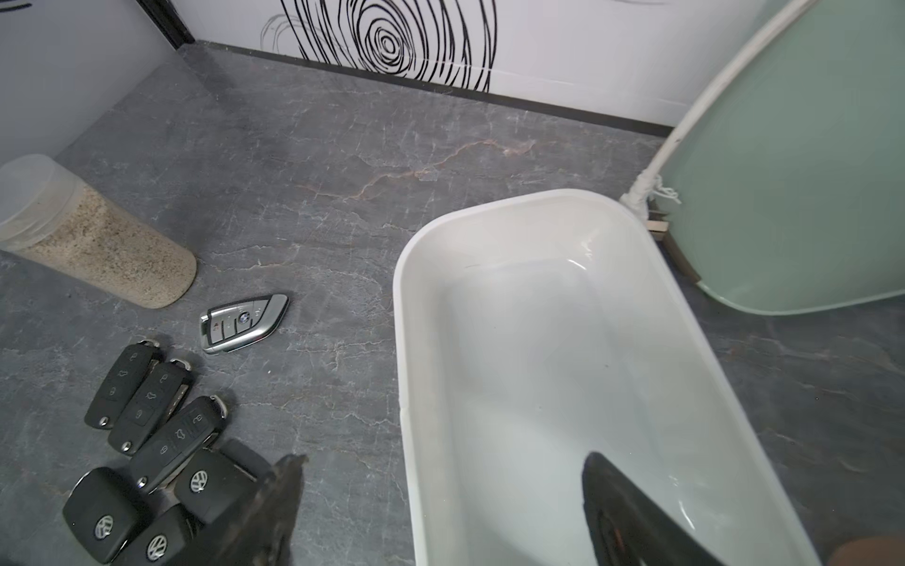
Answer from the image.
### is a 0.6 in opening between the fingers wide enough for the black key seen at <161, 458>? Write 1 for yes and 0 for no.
0

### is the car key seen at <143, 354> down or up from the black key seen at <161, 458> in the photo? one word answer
Up.

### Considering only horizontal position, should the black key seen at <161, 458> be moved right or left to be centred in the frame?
Right.

